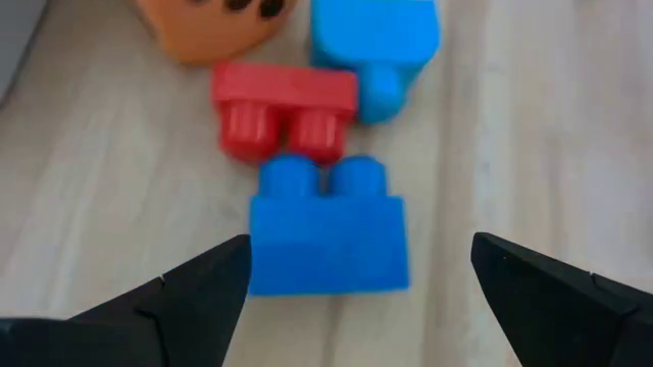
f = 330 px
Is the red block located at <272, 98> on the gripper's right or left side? Left
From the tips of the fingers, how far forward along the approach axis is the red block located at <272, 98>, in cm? Approx. 5.8 cm
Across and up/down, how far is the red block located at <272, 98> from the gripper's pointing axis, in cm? 3.6 cm to the left; 4.2 cm up
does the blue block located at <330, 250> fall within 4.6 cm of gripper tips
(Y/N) Y
